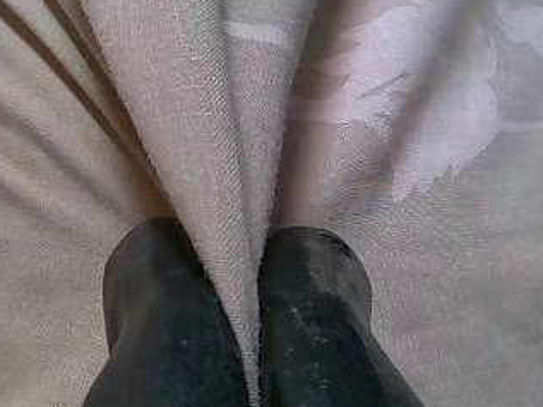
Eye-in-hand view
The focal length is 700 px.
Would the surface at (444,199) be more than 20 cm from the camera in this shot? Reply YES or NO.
NO

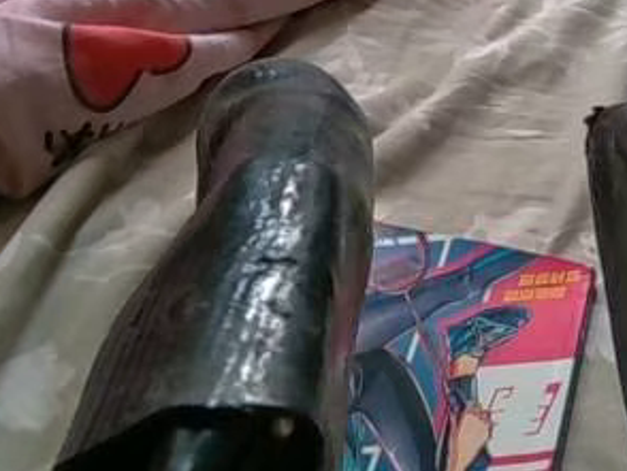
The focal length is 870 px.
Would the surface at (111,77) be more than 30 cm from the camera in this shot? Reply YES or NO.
YES

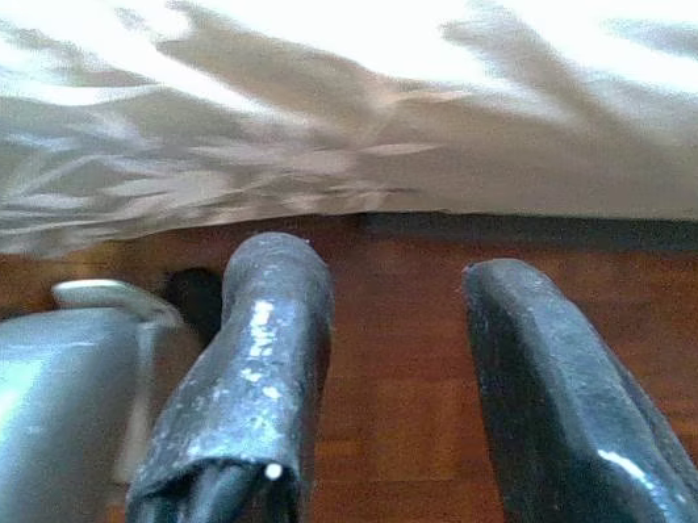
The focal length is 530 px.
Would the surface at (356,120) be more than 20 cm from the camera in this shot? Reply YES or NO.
YES

